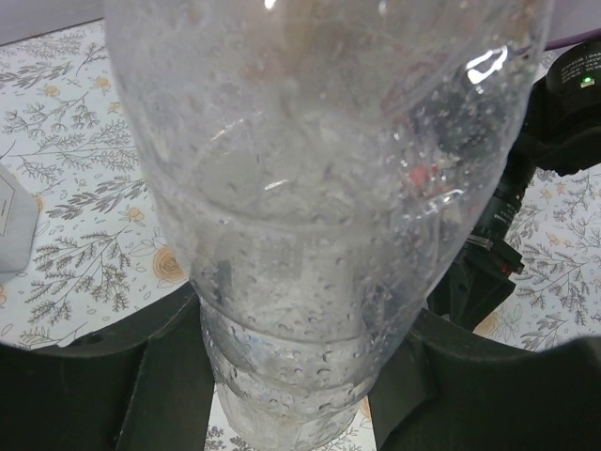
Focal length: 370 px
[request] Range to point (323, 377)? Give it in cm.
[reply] 8.7
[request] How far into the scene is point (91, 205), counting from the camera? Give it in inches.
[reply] 15.0
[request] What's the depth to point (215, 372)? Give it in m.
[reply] 0.116
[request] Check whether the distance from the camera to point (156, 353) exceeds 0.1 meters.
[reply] no
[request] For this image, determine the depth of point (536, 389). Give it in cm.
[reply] 4.1
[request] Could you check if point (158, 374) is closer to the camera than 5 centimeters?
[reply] no
